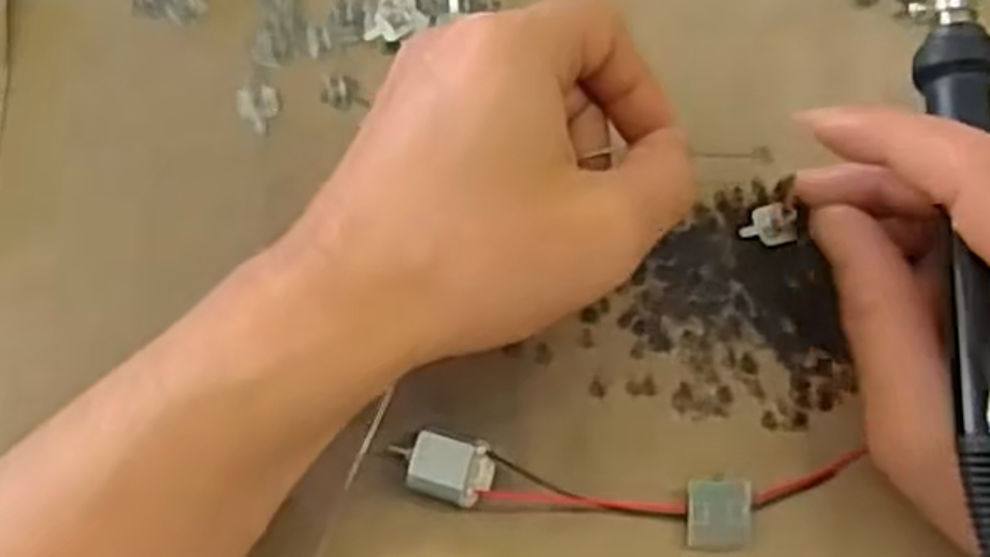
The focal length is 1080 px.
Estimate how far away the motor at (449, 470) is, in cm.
31.4
